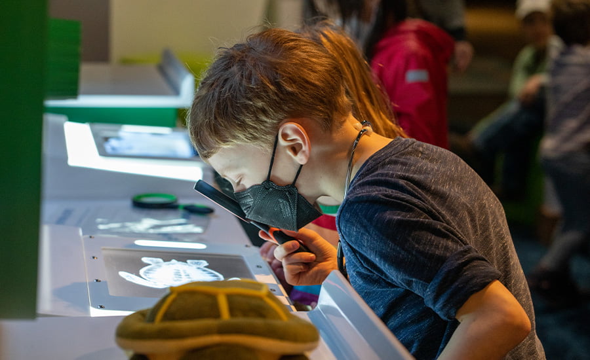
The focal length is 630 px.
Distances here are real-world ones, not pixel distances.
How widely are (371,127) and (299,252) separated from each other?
287 mm

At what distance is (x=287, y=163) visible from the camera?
1.03 metres

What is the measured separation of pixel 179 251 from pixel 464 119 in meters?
5.08

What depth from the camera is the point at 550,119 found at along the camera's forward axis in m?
3.11

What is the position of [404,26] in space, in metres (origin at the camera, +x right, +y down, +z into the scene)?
(0.35, -0.49, 2.02)

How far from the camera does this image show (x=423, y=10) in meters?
2.44

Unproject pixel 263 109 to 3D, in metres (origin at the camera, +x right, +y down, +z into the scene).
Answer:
(-0.05, -0.11, 0.99)

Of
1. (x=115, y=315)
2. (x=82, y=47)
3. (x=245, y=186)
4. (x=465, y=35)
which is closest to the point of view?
(x=115, y=315)

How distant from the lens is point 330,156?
1.02 metres

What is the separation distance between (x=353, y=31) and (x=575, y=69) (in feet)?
4.72

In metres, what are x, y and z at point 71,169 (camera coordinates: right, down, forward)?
(-0.58, -0.03, 1.63)

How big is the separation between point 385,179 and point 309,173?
19 cm

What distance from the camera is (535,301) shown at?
3.02m

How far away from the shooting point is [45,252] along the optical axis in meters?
1.23

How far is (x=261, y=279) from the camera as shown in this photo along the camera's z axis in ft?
3.93

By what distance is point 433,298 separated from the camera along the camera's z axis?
0.78 meters

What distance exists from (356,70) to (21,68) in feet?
2.52

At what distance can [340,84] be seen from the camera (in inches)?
42.0

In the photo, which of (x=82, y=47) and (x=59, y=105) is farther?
(x=82, y=47)

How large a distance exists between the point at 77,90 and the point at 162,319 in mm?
1514

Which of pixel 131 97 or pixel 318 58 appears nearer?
pixel 318 58

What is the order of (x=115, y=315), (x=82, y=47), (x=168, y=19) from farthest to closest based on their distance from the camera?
(x=168, y=19) → (x=82, y=47) → (x=115, y=315)

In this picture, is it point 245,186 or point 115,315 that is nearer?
point 115,315
